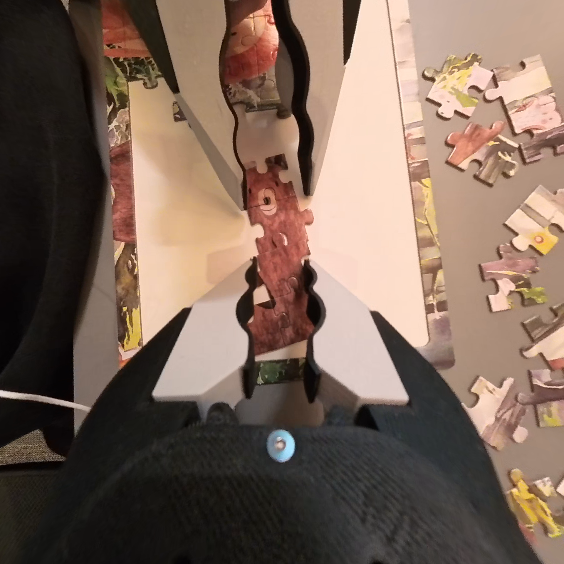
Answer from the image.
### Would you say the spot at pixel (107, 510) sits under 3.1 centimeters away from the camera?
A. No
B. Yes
A. No

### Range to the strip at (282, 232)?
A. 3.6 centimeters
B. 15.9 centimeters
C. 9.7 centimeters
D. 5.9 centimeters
B. 15.9 centimeters

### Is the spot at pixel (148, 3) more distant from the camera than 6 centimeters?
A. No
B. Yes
B. Yes

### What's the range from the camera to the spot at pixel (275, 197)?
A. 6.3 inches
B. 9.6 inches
A. 6.3 inches

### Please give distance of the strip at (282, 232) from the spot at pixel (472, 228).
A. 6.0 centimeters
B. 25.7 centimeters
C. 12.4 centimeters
C. 12.4 centimeters

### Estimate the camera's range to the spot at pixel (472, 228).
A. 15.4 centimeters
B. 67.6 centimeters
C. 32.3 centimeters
A. 15.4 centimeters

